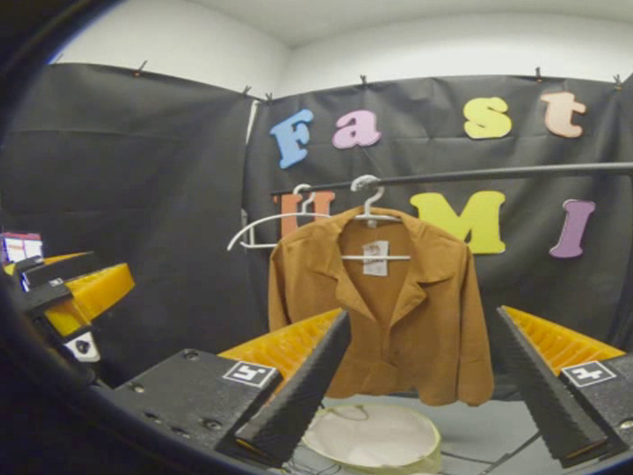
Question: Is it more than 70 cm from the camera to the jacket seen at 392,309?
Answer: no

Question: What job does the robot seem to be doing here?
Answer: Handling clothes on a hanging rail.

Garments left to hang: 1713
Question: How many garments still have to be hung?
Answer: There are 1713 garments left to hang.

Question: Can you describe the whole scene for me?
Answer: A brown garment with a collar hangs on a white hanger from a dark rail, with an empty white hanger beside it. Behind it are black sheets decorated with big colourful letters. Black and orange gripper fingers reach in from the bottom, and another similar gripper is visible at the left.

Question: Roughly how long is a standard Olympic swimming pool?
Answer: 50 metres.

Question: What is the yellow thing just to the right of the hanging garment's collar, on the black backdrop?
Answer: It is a big yellow letter M.

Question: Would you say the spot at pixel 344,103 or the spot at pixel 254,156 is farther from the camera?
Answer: the spot at pixel 254,156

